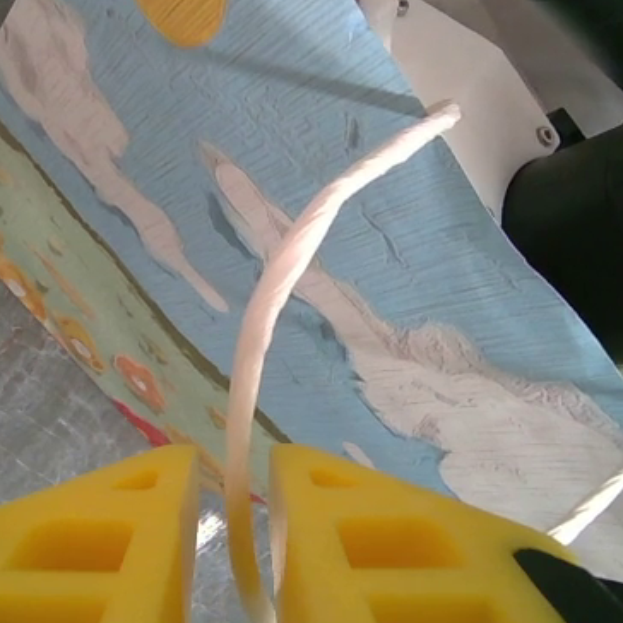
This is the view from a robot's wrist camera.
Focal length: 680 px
fingertips—the paper bag at (249, 139) distance, in m?
Answer:
0.073 m.
